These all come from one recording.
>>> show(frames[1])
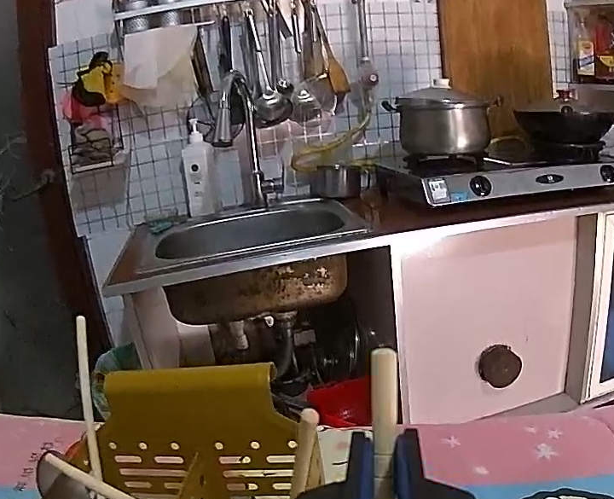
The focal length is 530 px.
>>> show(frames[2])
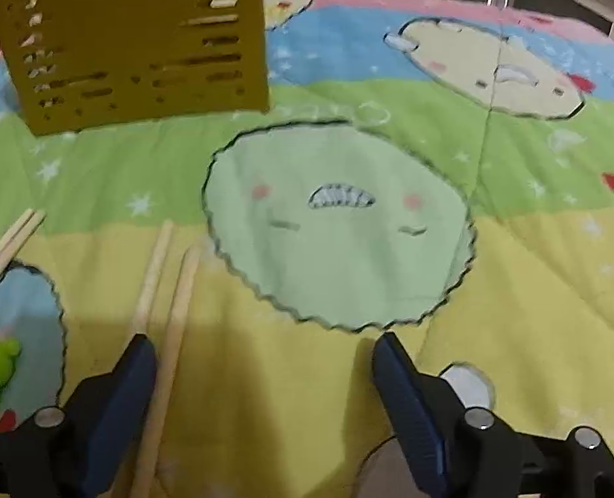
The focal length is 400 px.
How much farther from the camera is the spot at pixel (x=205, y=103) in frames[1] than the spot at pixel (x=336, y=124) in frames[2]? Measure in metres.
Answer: 1.27 m
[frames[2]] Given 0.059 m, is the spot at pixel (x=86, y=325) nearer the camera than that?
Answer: No
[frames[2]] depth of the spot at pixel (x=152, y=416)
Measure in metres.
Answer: 0.11 m
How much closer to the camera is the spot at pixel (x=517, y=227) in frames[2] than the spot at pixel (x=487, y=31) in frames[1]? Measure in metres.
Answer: 1.43 m
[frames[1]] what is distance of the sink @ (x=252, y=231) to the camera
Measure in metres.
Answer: 1.29 m
